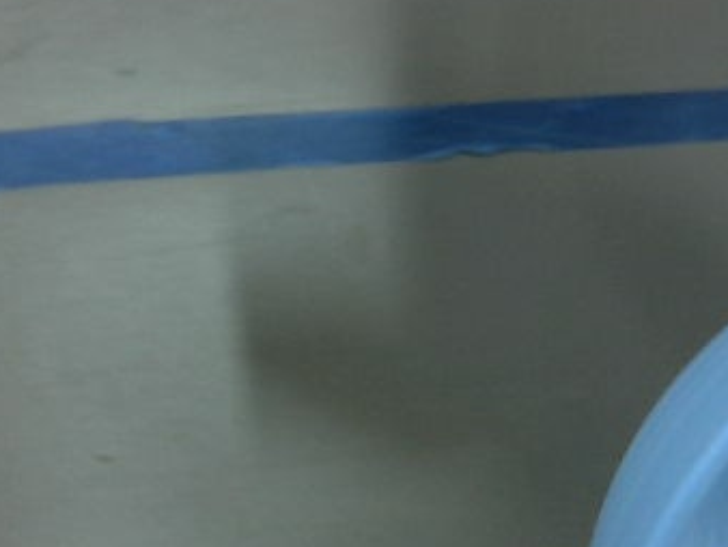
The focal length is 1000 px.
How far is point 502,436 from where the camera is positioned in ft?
0.652

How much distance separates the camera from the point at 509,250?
0.191 metres

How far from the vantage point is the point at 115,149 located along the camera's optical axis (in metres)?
0.185

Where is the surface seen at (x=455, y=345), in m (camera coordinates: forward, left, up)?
(0.194, -0.018, -0.014)

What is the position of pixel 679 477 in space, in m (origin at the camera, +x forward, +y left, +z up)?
(0.130, -0.042, -0.027)

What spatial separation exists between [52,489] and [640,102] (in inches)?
5.31

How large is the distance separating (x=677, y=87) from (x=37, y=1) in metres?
0.115

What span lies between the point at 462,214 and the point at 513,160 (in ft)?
0.046

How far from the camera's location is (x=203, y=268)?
0.190 m

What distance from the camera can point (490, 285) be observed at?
0.192 m

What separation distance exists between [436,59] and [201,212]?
51 millimetres

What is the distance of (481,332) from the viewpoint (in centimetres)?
19.4

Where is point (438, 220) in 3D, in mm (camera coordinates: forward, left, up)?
(189, -14, 10)

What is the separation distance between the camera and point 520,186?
18.8 centimetres

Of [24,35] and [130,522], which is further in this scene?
[130,522]

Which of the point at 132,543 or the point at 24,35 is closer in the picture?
the point at 24,35

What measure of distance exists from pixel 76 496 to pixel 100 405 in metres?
0.019

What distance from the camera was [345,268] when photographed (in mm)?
191

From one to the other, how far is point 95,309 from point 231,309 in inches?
0.96

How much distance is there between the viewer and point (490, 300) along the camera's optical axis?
19.3 centimetres
